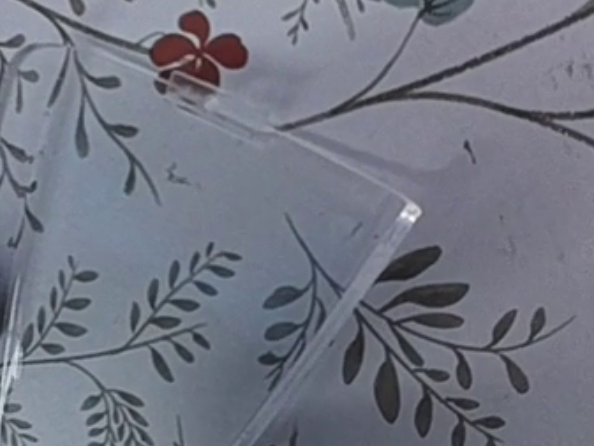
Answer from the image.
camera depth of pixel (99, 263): 118 millimetres
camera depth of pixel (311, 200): 105 millimetres
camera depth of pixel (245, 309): 109 millimetres
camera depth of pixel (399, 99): 101 millimetres
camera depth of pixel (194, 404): 113 millimetres
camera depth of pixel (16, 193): 124 millimetres
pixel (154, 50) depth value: 113 millimetres
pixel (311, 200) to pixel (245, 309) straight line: 23 millimetres
